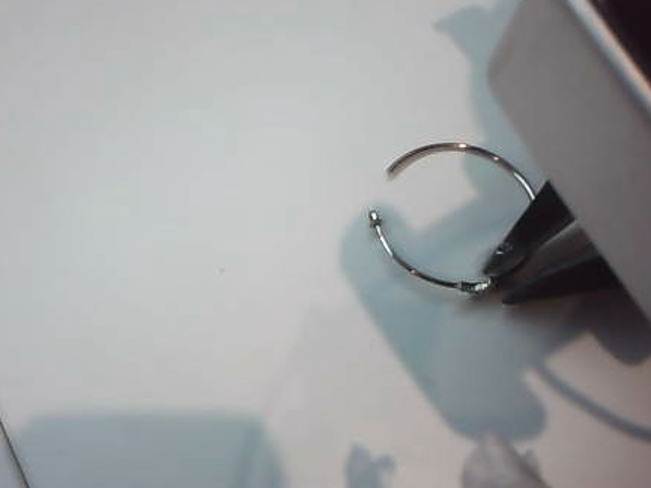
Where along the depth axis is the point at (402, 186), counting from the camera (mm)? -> 232 millimeters
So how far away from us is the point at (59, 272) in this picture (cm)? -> 22.1 centimeters
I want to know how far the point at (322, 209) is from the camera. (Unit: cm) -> 22.9 centimeters
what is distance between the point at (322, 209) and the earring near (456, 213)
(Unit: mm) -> 44 millimeters
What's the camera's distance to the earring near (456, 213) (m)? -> 0.229 meters
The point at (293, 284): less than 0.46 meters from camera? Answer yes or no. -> Yes
